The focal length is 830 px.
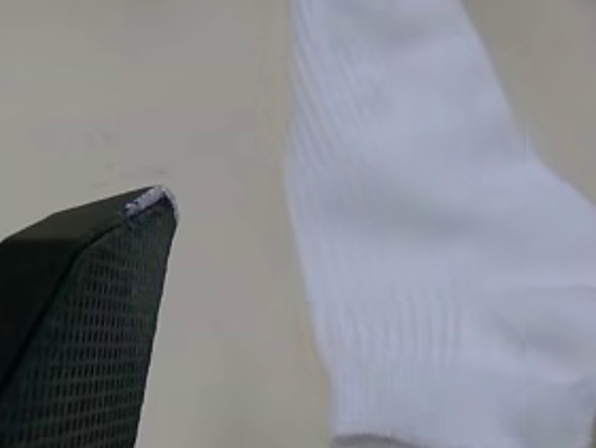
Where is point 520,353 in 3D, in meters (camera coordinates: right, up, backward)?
(0.055, -0.032, -0.205)

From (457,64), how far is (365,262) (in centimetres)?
7.6

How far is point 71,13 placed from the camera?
0.844 ft

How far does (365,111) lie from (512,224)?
0.054 m

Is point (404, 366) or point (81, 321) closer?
point (81, 321)

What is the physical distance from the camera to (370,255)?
0.716ft

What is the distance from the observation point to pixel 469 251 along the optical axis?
0.220 m

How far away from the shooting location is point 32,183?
226 mm

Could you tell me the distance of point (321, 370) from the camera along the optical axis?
202mm

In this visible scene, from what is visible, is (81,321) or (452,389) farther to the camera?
(452,389)

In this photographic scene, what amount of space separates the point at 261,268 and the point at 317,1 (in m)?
0.097

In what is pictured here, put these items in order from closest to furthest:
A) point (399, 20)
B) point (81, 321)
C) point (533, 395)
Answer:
1. point (81, 321)
2. point (533, 395)
3. point (399, 20)

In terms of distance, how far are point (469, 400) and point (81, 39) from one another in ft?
0.502

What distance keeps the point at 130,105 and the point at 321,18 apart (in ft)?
0.217

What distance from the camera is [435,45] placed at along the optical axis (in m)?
0.256

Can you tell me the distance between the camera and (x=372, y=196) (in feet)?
0.746

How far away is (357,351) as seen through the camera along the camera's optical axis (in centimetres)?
20.5

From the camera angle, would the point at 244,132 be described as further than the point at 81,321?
Yes

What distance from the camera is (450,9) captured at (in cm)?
26.4

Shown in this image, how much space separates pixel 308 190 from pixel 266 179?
1.2 cm

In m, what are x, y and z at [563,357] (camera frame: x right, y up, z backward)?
(0.066, -0.033, -0.205)

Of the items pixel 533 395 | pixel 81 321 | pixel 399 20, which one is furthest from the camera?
pixel 399 20

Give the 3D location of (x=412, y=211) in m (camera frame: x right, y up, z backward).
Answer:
(0.031, 0.003, -0.226)
